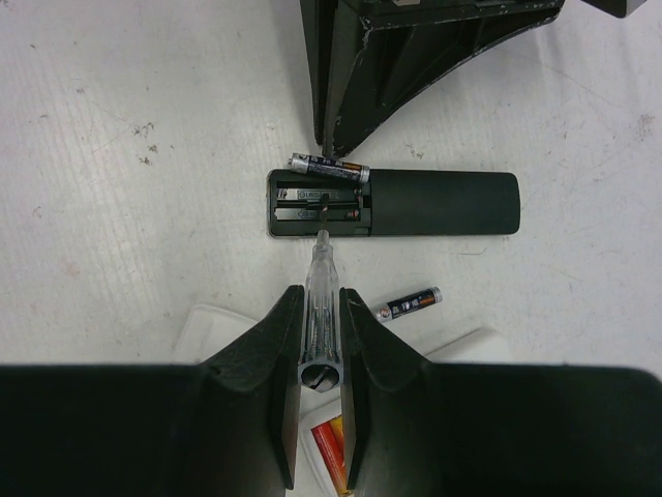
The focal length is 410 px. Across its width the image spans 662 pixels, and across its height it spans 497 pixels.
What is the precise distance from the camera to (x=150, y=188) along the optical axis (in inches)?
8.37

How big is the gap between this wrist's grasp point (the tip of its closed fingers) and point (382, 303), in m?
0.10

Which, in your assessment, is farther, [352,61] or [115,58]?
[115,58]

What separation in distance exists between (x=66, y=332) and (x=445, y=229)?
21.0cm

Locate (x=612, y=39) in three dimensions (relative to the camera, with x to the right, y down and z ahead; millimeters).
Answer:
(193, -140, 273)

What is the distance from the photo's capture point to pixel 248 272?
22.4 cm

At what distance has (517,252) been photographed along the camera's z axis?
0.26m

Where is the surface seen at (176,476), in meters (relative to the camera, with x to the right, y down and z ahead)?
(-0.012, 0.017, 0.031)

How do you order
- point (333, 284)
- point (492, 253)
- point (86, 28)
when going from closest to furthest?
point (333, 284)
point (86, 28)
point (492, 253)

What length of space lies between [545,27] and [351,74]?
17.9 centimetres

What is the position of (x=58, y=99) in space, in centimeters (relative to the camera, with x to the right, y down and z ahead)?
(-13.6, -7.4, 20.3)

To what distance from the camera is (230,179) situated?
0.726 feet

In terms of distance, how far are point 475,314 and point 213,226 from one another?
0.546 ft

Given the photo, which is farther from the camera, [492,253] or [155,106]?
[492,253]

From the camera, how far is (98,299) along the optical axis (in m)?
0.21

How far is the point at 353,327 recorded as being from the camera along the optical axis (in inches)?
4.08

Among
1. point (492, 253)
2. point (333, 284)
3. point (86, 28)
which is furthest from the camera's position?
point (492, 253)

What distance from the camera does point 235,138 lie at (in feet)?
0.73

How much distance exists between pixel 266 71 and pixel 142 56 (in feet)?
0.21

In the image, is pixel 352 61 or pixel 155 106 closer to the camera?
pixel 352 61

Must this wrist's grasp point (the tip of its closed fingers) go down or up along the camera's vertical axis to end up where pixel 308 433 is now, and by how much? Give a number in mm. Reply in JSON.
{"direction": "down", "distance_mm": 86}

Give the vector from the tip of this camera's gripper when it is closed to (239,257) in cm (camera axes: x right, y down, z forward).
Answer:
(-4.6, -1.3, 7.4)

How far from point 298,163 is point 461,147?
0.344ft

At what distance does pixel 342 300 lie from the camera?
0.13 metres

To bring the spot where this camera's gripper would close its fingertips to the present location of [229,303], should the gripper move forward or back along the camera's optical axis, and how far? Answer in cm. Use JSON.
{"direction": "forward", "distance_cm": 7.3}

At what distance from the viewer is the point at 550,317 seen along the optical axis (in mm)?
266
